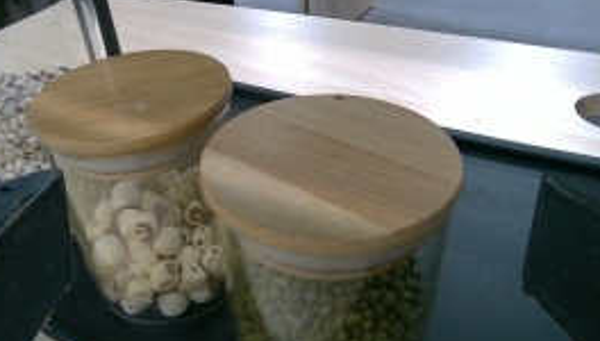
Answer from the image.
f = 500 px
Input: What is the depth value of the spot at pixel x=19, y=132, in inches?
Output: Roughly 7.5 in.
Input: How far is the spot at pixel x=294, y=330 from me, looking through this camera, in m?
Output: Roughly 0.137 m.
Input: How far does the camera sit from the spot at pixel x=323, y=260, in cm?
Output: Roughly 11.9 cm.
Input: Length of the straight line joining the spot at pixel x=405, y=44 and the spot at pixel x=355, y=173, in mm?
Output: Roughly 310 mm.
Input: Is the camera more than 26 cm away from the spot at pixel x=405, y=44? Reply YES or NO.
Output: YES.
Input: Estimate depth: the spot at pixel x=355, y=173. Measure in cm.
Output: Roughly 13.5 cm.
